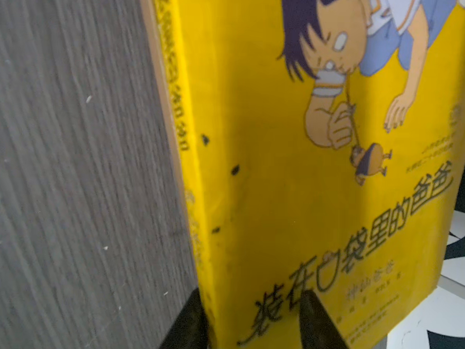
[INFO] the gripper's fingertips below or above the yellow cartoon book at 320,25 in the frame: below
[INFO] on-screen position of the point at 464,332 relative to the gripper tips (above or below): below
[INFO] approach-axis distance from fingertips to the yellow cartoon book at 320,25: 18 mm
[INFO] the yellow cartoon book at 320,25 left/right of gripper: right
